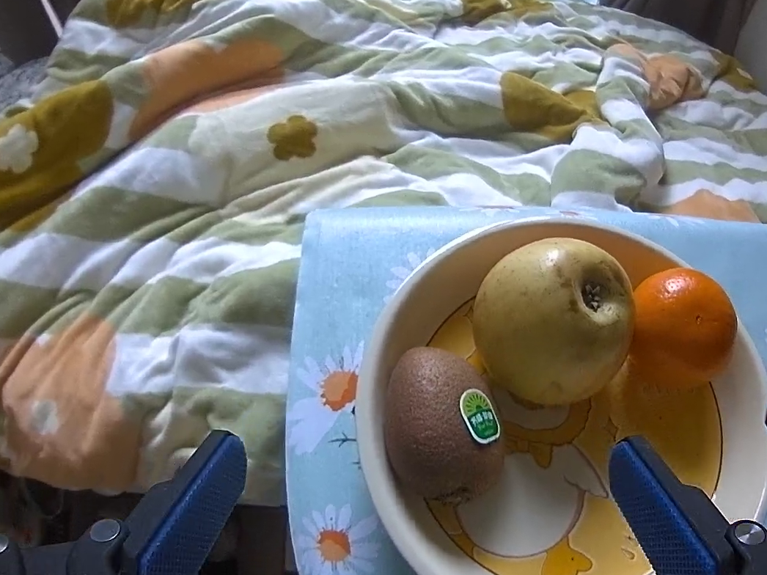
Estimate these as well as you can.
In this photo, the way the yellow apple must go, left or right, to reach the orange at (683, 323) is right.
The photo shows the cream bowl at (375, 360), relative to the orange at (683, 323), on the left.
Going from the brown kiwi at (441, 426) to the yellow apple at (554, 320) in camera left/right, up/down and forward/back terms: 4.1 cm right, 3.7 cm up and 0.6 cm forward.
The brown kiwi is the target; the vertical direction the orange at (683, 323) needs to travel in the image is down.
